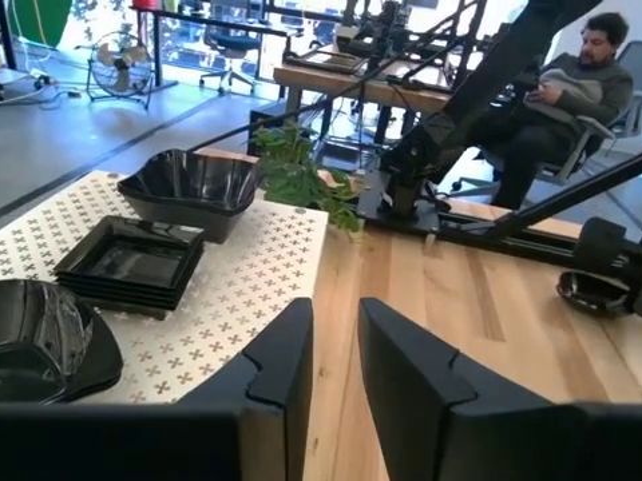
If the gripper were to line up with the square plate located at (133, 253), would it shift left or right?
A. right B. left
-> B
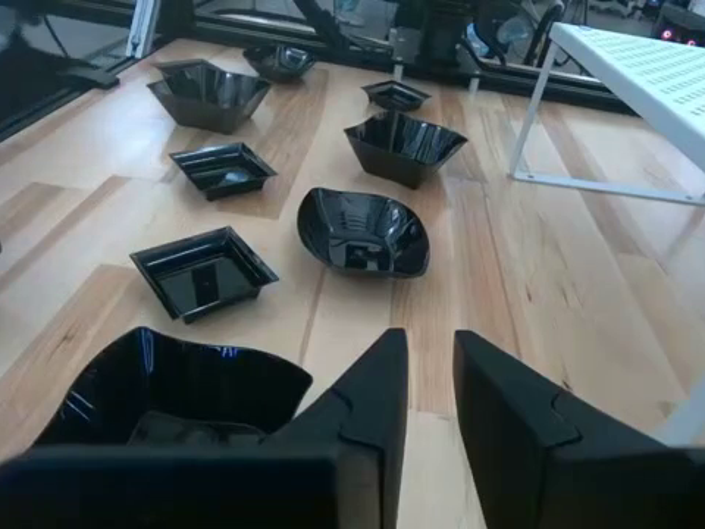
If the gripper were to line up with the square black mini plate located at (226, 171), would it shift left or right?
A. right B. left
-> B
